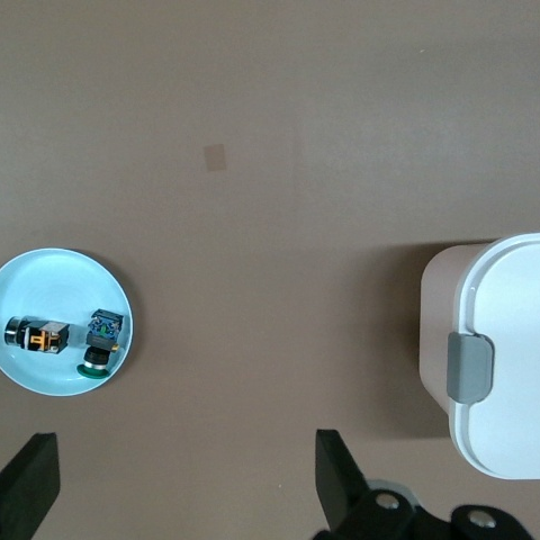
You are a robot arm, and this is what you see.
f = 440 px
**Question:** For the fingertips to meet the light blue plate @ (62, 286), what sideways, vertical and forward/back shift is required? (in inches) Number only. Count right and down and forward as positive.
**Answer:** [-7.1, -0.6, 14.7]

